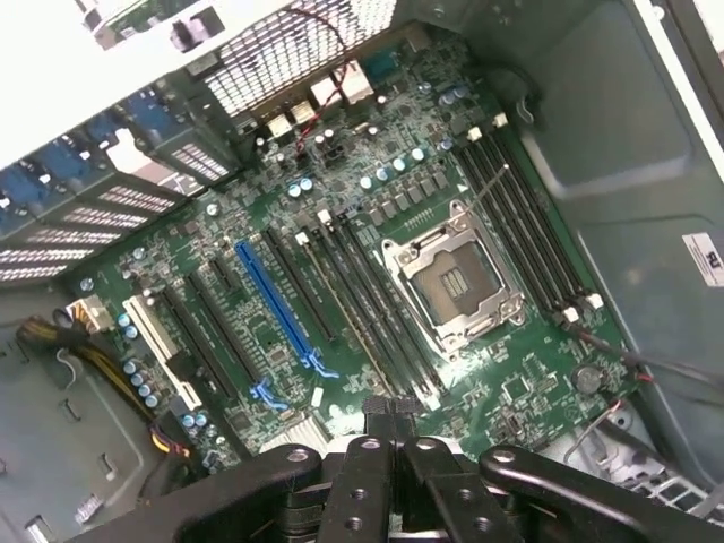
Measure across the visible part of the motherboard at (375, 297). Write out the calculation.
Physical span: about 30.5 cm
Edge pixels: (180, 420), (545, 192)
Apparent span = sqrt((545 - 180)^2 + (420 - 192)^2) = 430 px
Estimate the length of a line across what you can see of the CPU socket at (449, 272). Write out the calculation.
Physical span: about 8.3 cm
Edge pixels: (427, 232), (483, 333)
Apparent span = sqrt((483 - 427)^2 + (333 - 232)^2) = 115 px
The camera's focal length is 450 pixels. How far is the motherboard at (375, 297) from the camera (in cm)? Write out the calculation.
Depth = focal length * physical span / apparent span = 450 * 30.5 / 430 = 31.9 cm
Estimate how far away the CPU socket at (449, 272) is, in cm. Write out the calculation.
Depth = focal length * physical span / apparent span = 450 * 8.3 / 115 = 32.5 cm
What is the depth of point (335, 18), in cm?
22.4
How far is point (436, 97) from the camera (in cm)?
31.2
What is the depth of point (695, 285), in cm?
23.8
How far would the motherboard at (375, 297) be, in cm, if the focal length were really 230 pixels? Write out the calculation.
Depth = focal length * physical span / apparent span = 230 * 30.5 / 430 = 16.3 cm
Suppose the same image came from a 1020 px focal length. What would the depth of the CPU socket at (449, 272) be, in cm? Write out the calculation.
Depth = focal length * physical span / apparent span = 1020 * 8.3 / 115 = 73.6 cm
